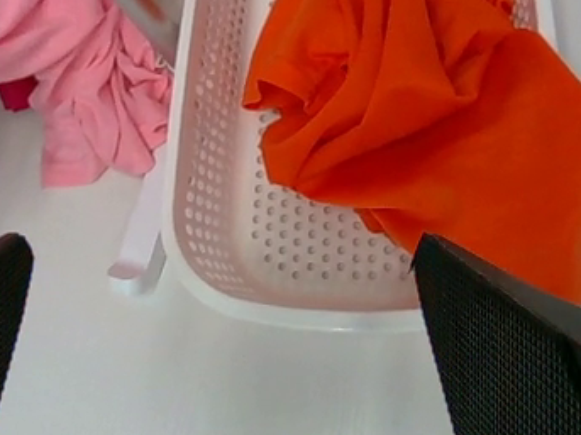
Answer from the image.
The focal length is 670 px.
If this photo were printed and then turned round through a half circle, which side would the orange cloth @ 434,117 be on, left or right? left
Panning which way, left or right, would be sensible if you want the orange cloth @ 434,117 centred in the shot? right
